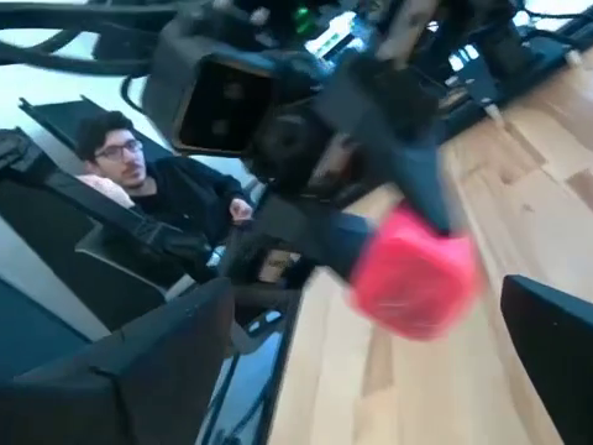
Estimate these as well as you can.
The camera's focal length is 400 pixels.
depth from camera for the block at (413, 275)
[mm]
124
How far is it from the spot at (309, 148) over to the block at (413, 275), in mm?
93
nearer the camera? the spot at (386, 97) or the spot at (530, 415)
spot at (386, 97)
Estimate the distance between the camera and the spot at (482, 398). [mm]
237
